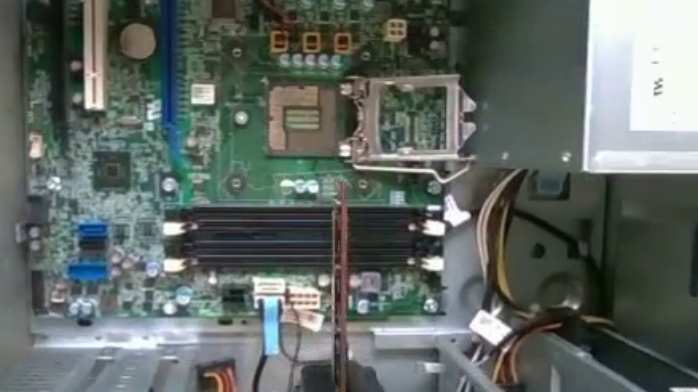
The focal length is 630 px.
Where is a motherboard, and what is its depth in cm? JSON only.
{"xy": [227, 70], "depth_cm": 36.3}
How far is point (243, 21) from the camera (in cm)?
36.0
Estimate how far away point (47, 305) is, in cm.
36.7
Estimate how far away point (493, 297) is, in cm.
38.6
